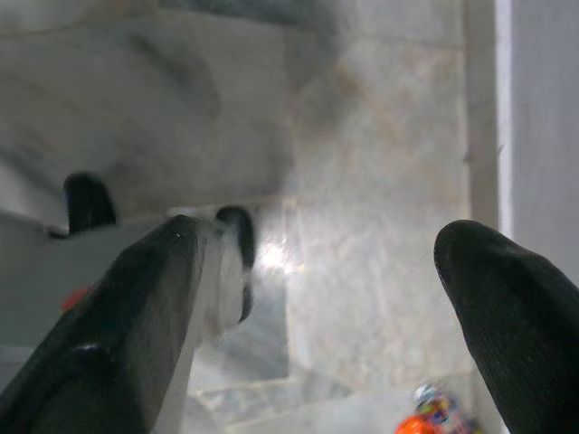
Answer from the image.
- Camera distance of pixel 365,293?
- ~64.7 centimeters
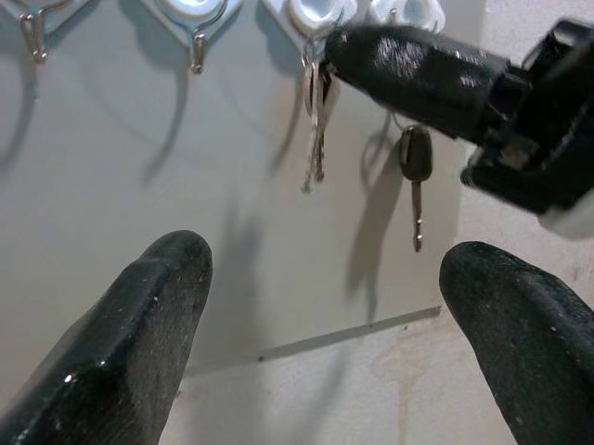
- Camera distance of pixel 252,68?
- ~19.5 centimeters
